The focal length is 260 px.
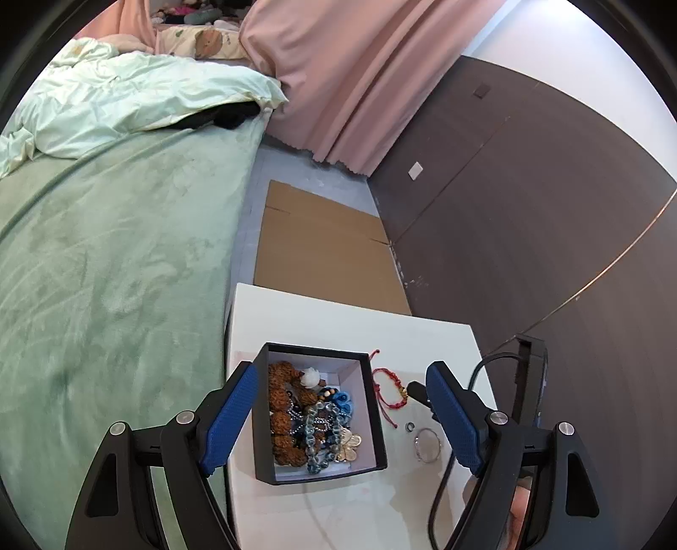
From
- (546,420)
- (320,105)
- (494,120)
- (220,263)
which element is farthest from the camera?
(320,105)

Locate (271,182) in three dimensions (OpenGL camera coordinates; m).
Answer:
(-0.353, 0.573, -1.211)

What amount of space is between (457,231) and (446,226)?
7.0 cm

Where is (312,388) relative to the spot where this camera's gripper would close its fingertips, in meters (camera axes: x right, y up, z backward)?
(-0.026, -0.051, -0.096)

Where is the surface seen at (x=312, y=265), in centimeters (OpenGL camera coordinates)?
(-10.9, 11.2, -101.7)

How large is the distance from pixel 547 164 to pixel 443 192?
0.53 m

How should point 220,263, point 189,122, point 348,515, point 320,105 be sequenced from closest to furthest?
point 348,515 < point 220,263 < point 189,122 < point 320,105

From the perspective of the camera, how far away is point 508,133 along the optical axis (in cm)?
75.4

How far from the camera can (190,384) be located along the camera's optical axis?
20.6 cm

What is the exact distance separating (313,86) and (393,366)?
1448mm

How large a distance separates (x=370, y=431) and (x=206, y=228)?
1.049 feet

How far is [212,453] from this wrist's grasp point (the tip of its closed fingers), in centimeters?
7.9

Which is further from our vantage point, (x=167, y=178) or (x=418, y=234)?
(x=418, y=234)

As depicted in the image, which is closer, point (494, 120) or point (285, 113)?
point (494, 120)

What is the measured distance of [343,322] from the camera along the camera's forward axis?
33.9cm

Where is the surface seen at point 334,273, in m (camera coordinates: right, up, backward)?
(-0.025, 0.084, -1.052)

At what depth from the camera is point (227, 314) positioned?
296 millimetres

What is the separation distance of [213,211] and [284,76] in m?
1.25

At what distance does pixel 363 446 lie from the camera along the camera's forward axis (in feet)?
0.72

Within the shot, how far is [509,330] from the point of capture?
71.0 cm

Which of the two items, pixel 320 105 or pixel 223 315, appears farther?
pixel 320 105

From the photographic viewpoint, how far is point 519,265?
2.342ft

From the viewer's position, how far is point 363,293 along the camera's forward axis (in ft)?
3.50

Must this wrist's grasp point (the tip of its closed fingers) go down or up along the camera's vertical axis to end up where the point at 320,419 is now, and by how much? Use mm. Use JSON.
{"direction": "down", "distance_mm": 81}

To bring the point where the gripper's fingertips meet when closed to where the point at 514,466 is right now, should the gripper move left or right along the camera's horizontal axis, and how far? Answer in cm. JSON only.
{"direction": "right", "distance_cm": 4.9}

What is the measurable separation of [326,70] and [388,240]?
1.04 meters

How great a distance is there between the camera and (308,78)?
1050mm
